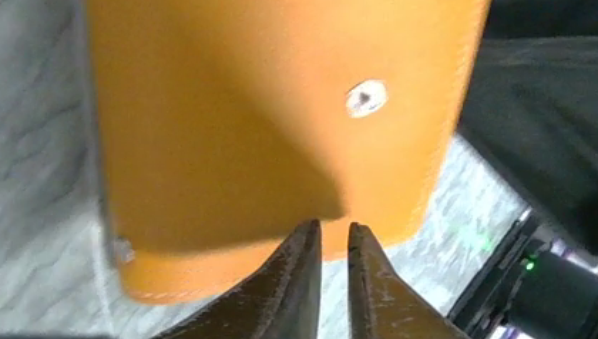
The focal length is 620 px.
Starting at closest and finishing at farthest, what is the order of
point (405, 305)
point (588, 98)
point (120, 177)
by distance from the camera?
point (405, 305) < point (120, 177) < point (588, 98)

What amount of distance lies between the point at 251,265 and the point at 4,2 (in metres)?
0.077

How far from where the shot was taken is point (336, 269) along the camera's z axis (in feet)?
0.811

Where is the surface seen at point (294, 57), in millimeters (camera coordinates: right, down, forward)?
(-1, -22, 124)

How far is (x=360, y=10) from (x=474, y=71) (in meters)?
0.057

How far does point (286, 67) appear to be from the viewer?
0.407ft

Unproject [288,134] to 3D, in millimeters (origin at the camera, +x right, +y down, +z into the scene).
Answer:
(-2, -8, 133)

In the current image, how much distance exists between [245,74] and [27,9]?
0.041 meters

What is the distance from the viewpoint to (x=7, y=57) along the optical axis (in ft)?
0.389

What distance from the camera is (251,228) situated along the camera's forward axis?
0.475ft

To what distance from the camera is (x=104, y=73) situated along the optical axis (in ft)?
0.403

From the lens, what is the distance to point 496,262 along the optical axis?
1.356 ft

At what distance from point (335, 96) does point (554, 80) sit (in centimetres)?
6.7

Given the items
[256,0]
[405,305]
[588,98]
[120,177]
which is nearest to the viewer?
[405,305]

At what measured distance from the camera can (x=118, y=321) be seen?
168mm

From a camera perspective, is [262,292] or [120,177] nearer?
[262,292]

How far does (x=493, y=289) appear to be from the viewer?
40.7 cm

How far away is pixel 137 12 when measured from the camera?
0.114 meters

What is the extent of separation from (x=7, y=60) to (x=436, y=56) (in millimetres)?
88

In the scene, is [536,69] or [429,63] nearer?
[429,63]

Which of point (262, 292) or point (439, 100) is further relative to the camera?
point (439, 100)

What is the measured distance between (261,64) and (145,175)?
3.5 cm

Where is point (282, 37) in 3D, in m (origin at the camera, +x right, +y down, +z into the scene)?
(-0.003, -0.026, 0.120)
